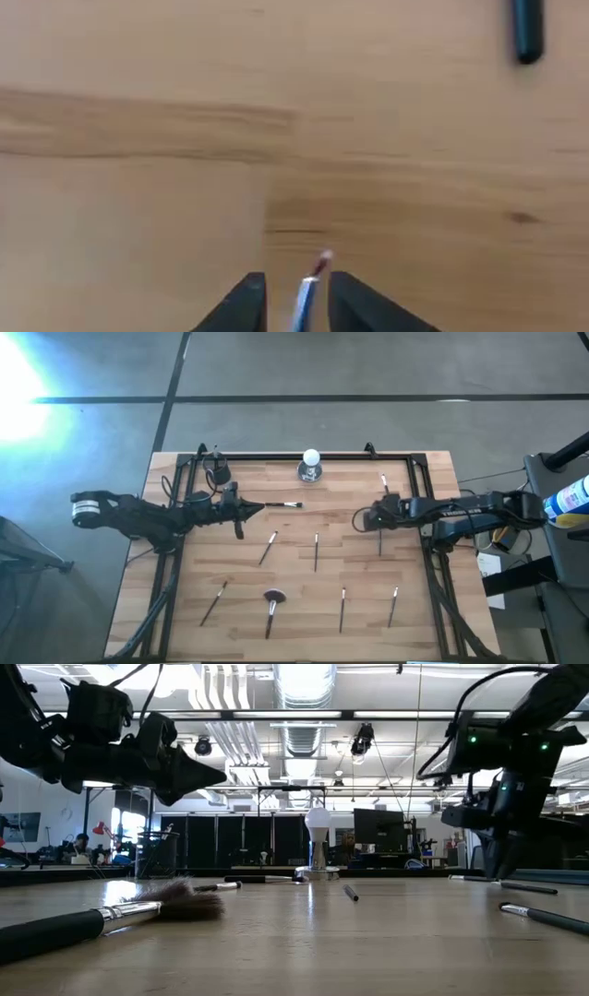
the thin brush at x=299, y=321 forward offset from fingertips along the gripper's axis (millimetres)	15
